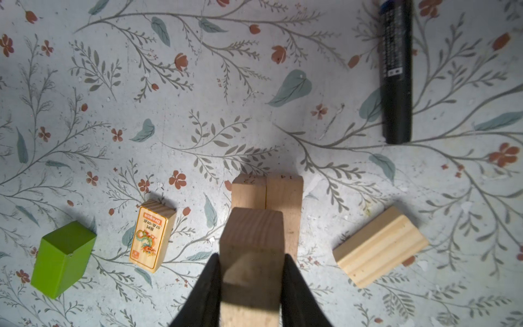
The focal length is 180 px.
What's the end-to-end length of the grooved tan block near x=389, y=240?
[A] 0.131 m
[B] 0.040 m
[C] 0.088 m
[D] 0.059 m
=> D
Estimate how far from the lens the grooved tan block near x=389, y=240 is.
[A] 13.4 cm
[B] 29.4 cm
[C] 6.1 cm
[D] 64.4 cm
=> A
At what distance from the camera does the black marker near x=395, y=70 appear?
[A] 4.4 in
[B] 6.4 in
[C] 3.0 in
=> A
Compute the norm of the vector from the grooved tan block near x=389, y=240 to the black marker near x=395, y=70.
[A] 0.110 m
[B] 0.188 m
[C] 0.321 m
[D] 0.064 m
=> A
